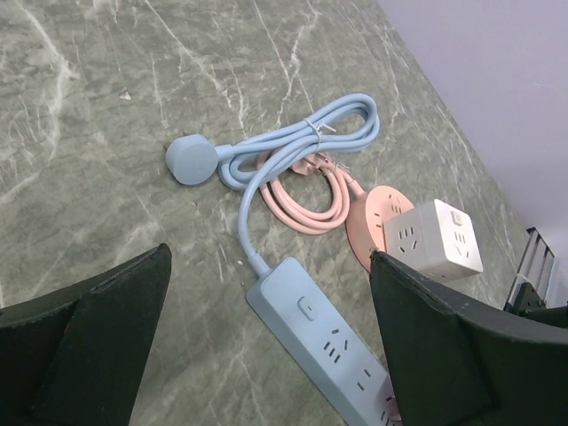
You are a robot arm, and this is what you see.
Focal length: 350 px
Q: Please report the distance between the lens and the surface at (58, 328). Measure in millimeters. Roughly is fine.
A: About 77 mm
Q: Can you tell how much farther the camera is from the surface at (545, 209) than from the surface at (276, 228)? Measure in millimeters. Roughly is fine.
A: About 344 mm
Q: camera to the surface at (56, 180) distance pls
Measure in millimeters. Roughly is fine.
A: About 217 mm
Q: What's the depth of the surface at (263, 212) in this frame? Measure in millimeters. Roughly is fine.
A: About 303 mm
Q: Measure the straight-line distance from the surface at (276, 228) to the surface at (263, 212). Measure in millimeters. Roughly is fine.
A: About 18 mm
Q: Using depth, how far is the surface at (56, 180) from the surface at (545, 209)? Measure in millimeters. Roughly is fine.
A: About 772 mm
